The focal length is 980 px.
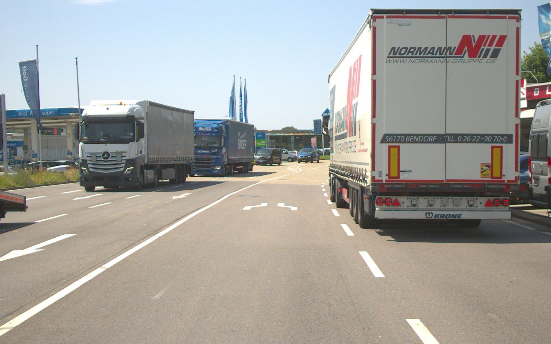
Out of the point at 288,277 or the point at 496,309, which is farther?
the point at 288,277

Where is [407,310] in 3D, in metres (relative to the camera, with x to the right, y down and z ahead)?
(1.32, 1.40, 9.69)

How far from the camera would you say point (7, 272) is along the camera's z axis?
12650mm

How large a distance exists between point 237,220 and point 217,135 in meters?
45.7

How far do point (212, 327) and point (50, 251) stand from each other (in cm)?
726

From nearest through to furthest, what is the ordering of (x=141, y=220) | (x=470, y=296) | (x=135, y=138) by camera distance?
(x=470, y=296)
(x=141, y=220)
(x=135, y=138)

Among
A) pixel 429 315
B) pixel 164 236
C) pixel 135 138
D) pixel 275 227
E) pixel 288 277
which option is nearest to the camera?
pixel 429 315

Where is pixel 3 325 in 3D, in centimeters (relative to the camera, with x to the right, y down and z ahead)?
(-237, 137, 862)

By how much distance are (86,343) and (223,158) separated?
196ft

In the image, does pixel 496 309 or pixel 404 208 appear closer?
pixel 496 309

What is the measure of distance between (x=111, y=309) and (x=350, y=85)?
15.2 meters

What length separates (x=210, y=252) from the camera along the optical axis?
49.5 feet

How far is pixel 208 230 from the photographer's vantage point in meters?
19.4

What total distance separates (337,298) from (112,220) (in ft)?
41.7

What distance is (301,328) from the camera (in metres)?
8.70

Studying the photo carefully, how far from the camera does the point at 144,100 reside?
43481 mm

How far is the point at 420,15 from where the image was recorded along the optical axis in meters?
16.2

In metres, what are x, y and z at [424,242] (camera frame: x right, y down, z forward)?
(2.56, 1.25, 16.66)

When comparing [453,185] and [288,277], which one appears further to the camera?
[453,185]

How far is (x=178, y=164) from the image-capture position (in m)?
51.6

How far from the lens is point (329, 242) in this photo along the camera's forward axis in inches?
670

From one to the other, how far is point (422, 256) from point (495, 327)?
585cm

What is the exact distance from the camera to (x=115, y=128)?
1711 inches
